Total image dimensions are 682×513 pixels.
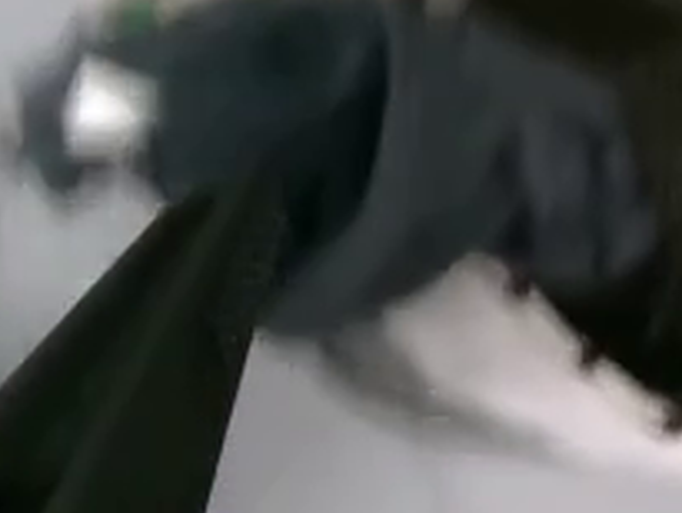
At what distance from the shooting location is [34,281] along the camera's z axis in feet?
2.42

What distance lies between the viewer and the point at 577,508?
31.93 inches

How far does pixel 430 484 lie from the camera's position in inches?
30.83

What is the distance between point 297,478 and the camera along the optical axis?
2.497 ft

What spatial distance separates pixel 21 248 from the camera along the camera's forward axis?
0.74m
